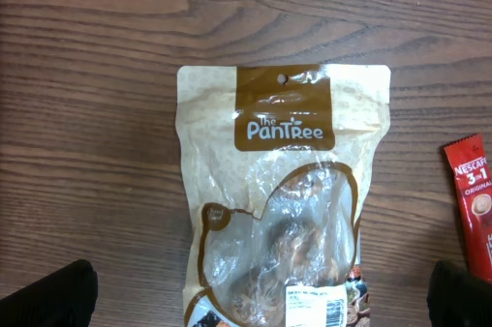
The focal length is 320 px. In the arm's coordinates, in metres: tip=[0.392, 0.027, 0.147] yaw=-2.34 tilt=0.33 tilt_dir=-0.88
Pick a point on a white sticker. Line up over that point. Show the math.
White sticker: at (317, 307)
Spot straight below the gripper: (248, 190)
Error right in the picture ≈ 0.052 m
Error up in the picture ≈ -0.089 m
Picture right, in the arm's axes = (cos(yaw), sin(yaw)) = (cos(-2.34), sin(-2.34)) = (-0.696, -0.718)
Picture up, in the arm's axes = (-sin(yaw), cos(yaw)) = (0.718, -0.696)
Move = error right × picture right + error up × picture up = 0.052 × (-0.696, -0.718) + (-0.089) × (0.718, -0.696) = (-0.100, 0.025) m
Goal = tip + move = (0.392, 0.027) + (-0.100, 0.025) = (0.292, 0.052) m
Distance to move = √((-0.100)² + 0.025²) = 0.103 m
Lined up before moving (within 0.02 m)? 0.103 ≥ 0.02, so no
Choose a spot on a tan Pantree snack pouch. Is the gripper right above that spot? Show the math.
Tan Pantree snack pouch: at (282, 126)
Spot straight below the gripper: (248, 190)
Error right in the picture ≈ 0.023 m
Error up in the picture ≈ 0.045 m
Picture right, in the arm's axes = (cos(yaw), sin(yaw)) = (cos(-2.34), sin(-2.34)) = (-0.696, -0.718)
Picture up, in the arm's axes = (-sin(yaw), cos(yaw)) = (0.718, -0.696)
Move = error right × picture right + error up × picture up = 0.023 × (-0.696, -0.718) + 0.045 × (0.718, -0.696) = (0.016, -0.048) m
Goal = tip + move = (0.392, 0.027) + (0.016, -0.048) = (0.408, -0.021) m
Distance to move = √(0.016² + (-0.048)²) = 0.051 m
Lined up (within 0.02 m)? 0.051 ≥ 0.02, so no
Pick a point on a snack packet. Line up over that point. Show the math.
Snack packet: at (486, 254)
Spot straight below the gripper: (248, 190)
Error right in the picture ≈ 0.198 m
Error up in the picture ≈ -0.058 m
Picture right, in the arm's axes = (cos(yaw), sin(yaw)) = (cos(-2.34), sin(-2.34)) = (-0.696, -0.718)
Picture up, in the arm's axes = (-sin(yaw), cos(yaw)) = (0.718, -0.696)
Move = error right × picture right + error up × picture up = 0.198 × (-0.696, -0.718) + (-0.058) × (0.718, -0.696) = (-0.179, -0.102) m
Goal = tip + move = (0.392, 0.027) + (-0.179, -0.102) = (0.213, -0.075) m
Distance to move = √((-0.179)² + (-0.102)²) = 0.206 m
Lined up before moving (within 0.02 m)? 0.206 ≥ 0.02, so no
